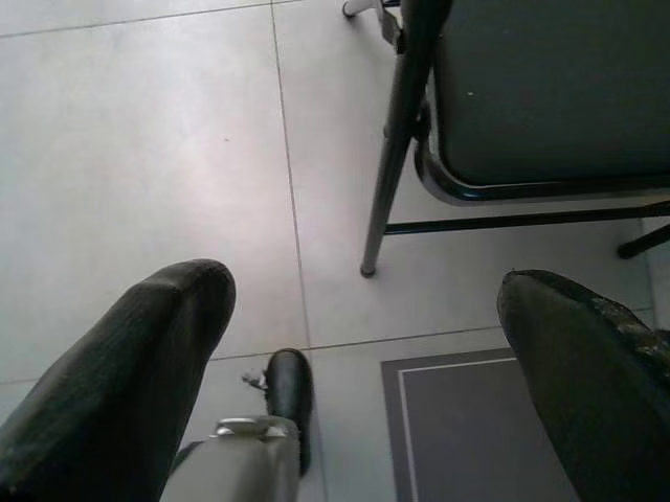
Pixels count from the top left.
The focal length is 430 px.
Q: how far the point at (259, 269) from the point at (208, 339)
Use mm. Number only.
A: 586
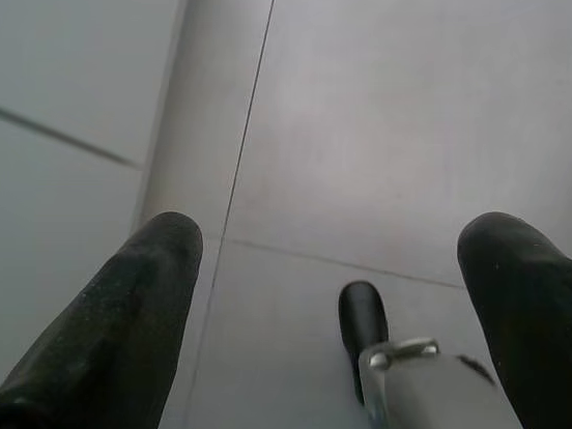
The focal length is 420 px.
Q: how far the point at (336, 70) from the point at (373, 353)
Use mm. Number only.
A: 471
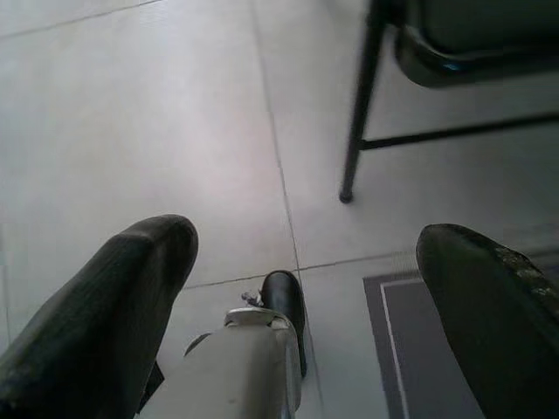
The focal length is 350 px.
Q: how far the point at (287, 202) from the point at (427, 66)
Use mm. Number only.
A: 400
